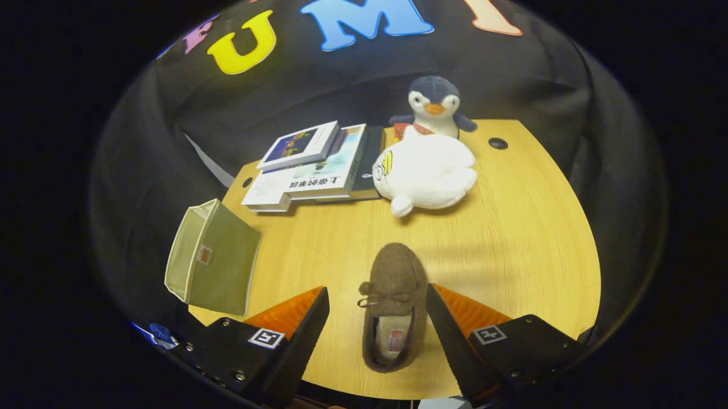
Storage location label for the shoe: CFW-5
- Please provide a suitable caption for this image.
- A gripper reaches towards a brown shoe on a wooden table with plush toys and books.
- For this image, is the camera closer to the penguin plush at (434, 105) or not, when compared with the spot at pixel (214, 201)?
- yes
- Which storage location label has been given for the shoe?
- The storage location label given for the shoe is CFW-5.
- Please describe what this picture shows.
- A fisheye view from above a gripper shows a wooden table holding a brown shoe, a white plush toy, a penguin plush, several books and an open greenish fabric bin, with colourful letters on a dark backdrop behind it.
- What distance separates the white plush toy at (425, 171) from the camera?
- 11.8 in from the camera.
